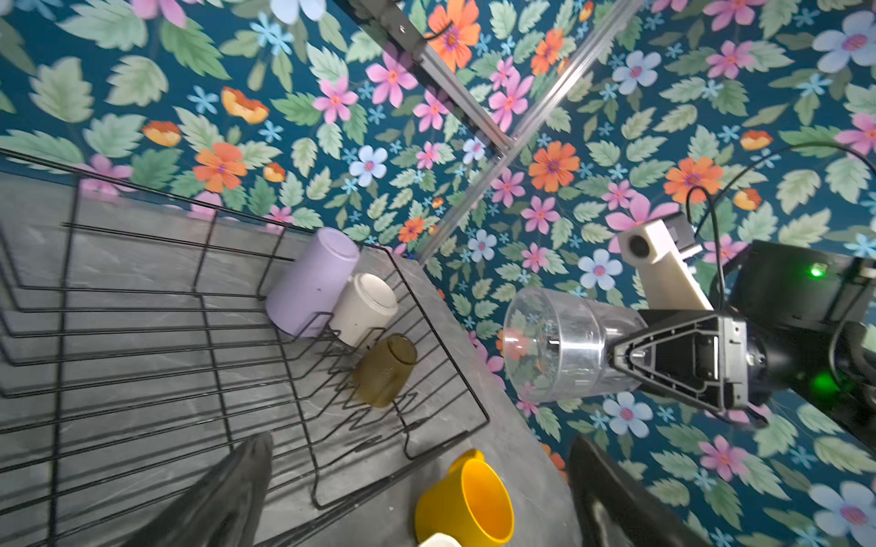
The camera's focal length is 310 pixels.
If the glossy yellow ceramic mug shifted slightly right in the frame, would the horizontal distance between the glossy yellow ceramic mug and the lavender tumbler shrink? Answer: No.
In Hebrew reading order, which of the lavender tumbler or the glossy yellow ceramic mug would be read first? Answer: The glossy yellow ceramic mug.
